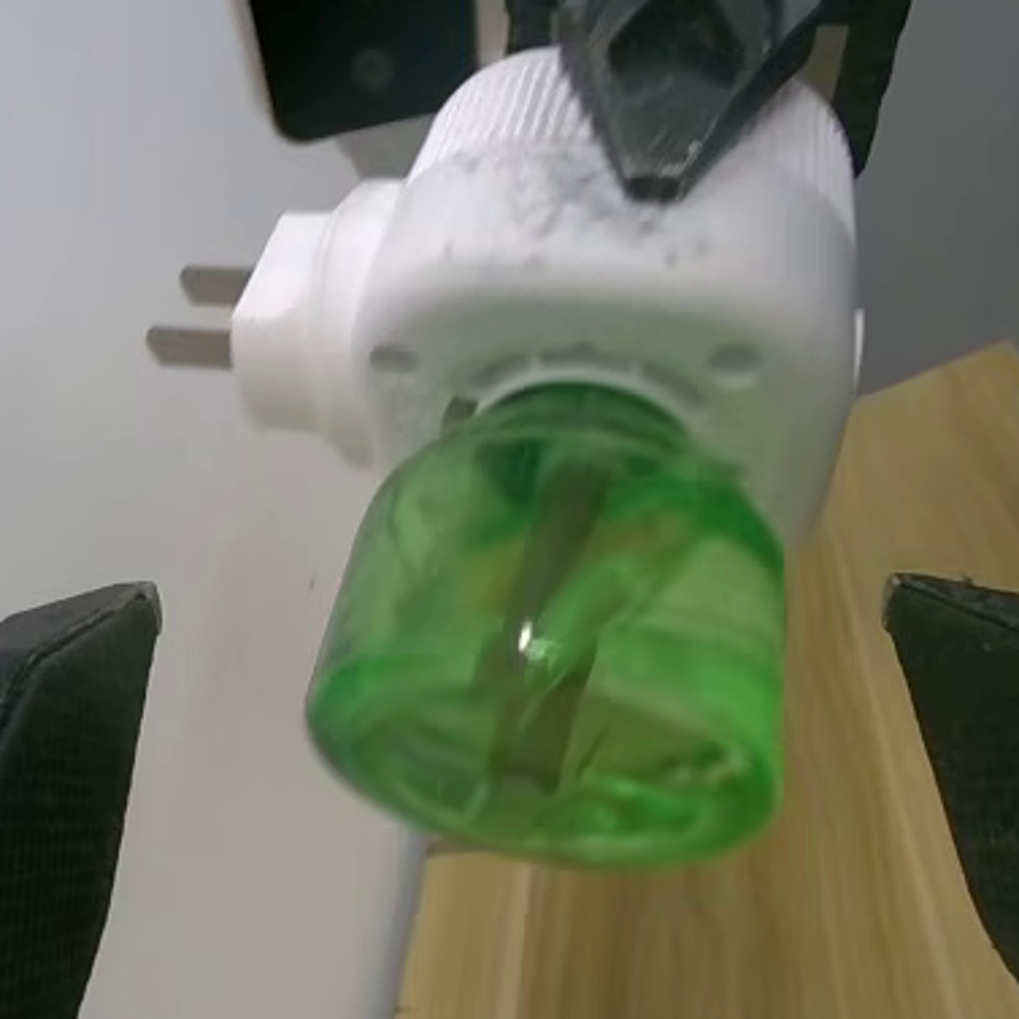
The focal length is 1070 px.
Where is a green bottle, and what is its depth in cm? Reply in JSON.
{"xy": [550, 674], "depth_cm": 8.4}
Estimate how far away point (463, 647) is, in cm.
8.6
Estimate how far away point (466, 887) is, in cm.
46.7
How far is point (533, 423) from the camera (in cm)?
9.4
